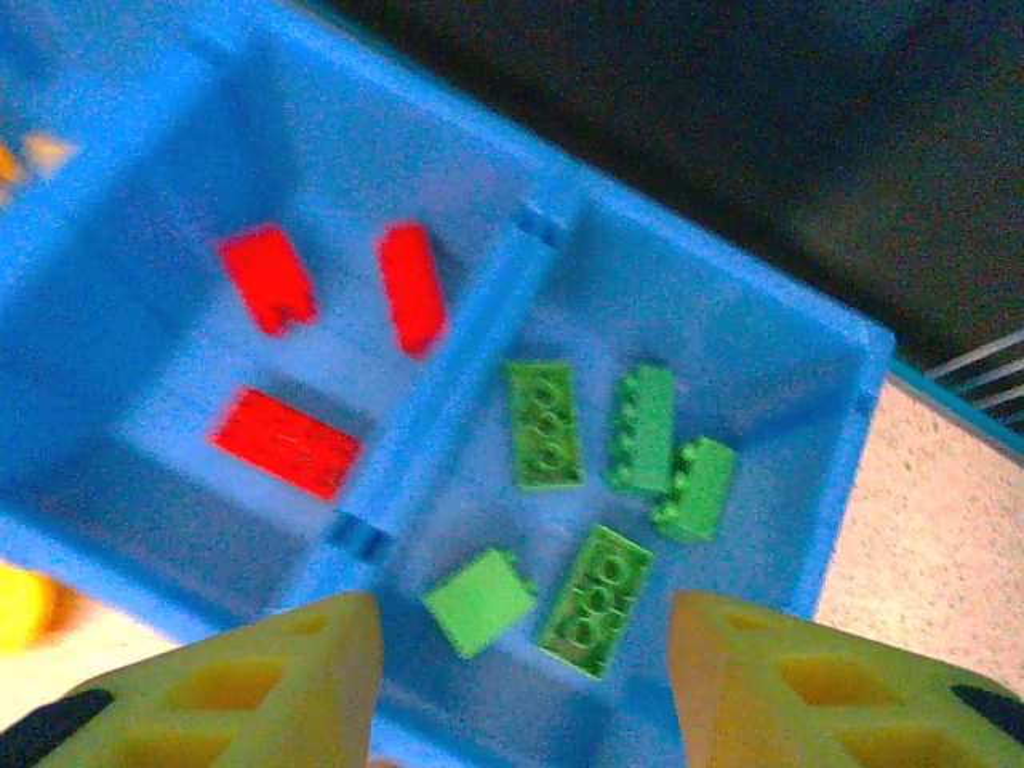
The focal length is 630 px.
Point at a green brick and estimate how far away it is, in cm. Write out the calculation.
Location: (548, 420)
Edge pixels: (539, 360), (549, 489)
Apparent size = √((549 - 539)² + (489 - 360)²) = 129 px
Real size ≈ 6.6 cm
Distance from the camera = focal length · real size / apparent size = 630 · 6.6 / 129 = 32.2 cm
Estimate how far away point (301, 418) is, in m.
0.296
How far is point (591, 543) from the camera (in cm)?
30.0
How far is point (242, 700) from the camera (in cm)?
7.2
